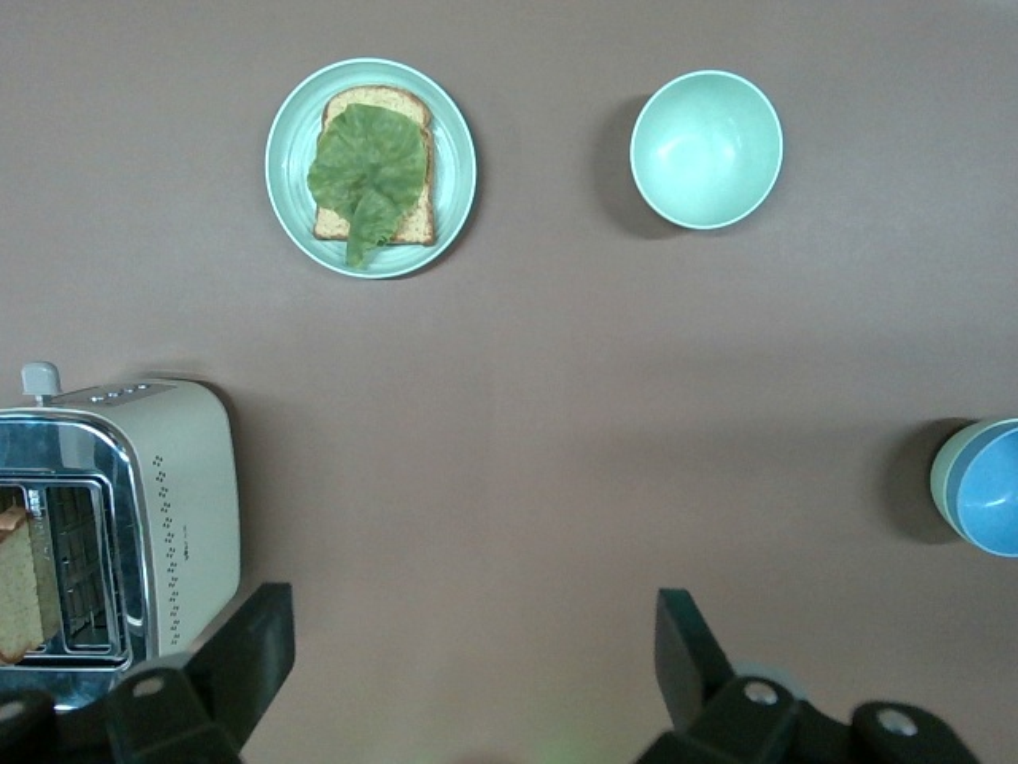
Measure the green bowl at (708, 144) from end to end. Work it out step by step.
Real span ≈ 13.5 cm
Endpoints: (706, 70), (706, 228)
Span in pixels = 228 - 70 = 158 px
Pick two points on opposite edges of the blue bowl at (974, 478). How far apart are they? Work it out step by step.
Real span ≈ 11.5 cm
Endpoints: (974, 425), (974, 545)
Span in pixels = 545 - 425 = 120 px
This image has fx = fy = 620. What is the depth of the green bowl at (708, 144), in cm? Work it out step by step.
Depth = focal length * real span / span in pixels = 620 * 13.5 / 158 = 53.0 cm
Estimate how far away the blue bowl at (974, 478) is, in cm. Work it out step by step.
Depth = focal length * real span / span in pixels = 620 * 11.5 / 120 = 59.4 cm
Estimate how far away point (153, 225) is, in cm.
61.0
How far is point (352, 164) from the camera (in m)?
0.569
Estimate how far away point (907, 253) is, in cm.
61.0
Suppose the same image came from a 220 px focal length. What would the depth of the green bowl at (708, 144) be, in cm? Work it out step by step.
Depth = focal length * real span / span in pixels = 220 * 13.5 / 158 = 18.8 cm
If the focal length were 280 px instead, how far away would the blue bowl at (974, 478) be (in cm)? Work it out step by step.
Depth = focal length * real span / span in pixels = 280 * 11.5 / 120 = 26.8 cm
